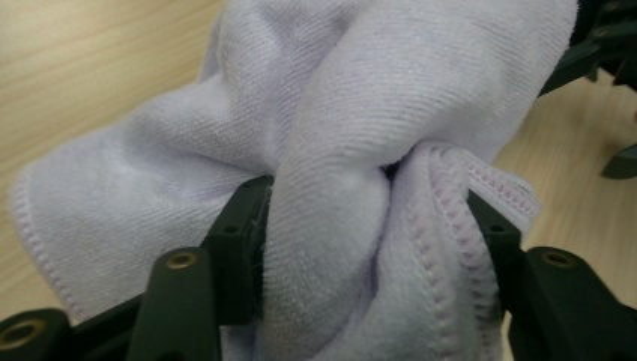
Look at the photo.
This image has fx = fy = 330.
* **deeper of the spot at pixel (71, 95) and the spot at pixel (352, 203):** the spot at pixel (71, 95)
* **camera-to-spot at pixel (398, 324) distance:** 65 mm
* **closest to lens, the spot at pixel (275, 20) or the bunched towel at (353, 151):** the bunched towel at (353, 151)
